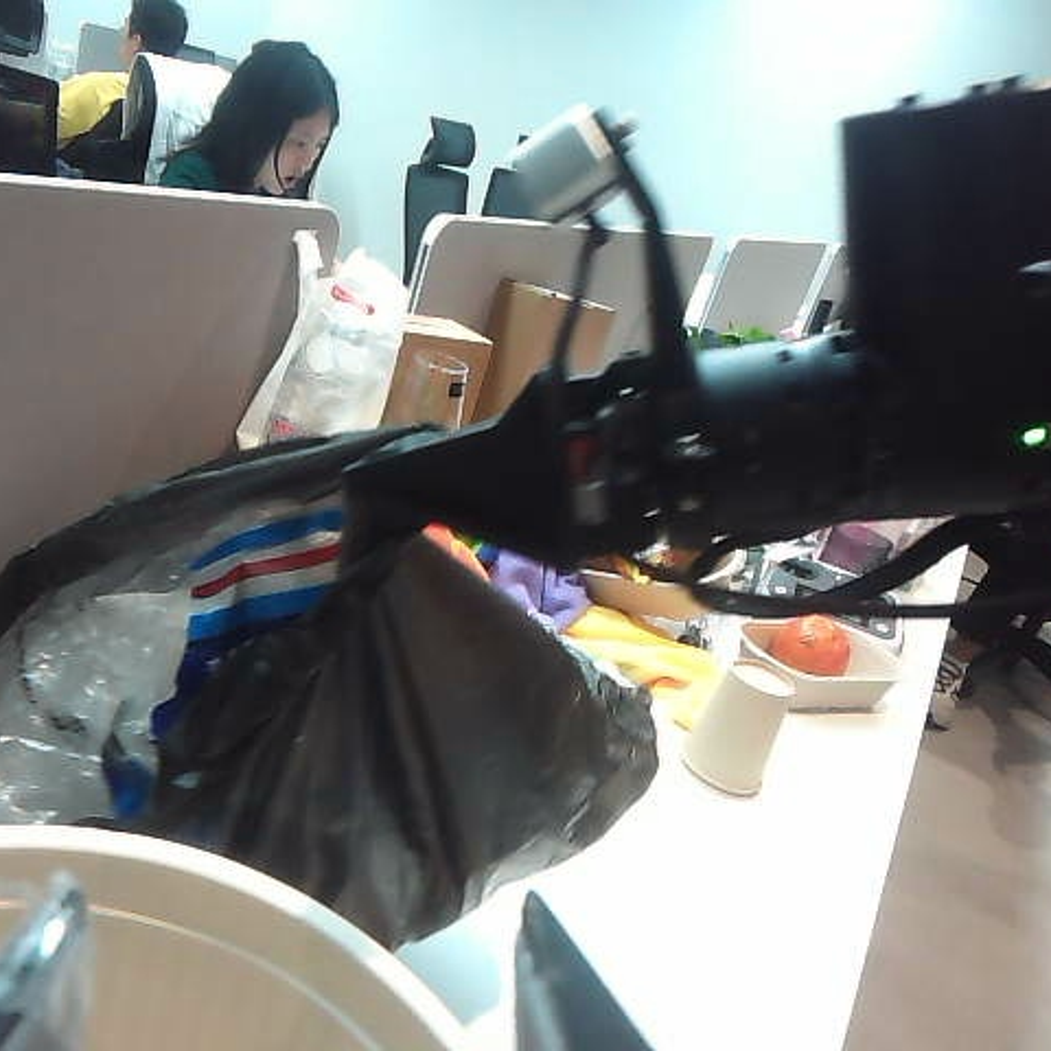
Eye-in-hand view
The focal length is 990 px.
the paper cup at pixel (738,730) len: 11.4 centimetres.
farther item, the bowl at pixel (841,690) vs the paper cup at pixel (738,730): The bowl.
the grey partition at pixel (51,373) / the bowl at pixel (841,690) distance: 82.4 centimetres.
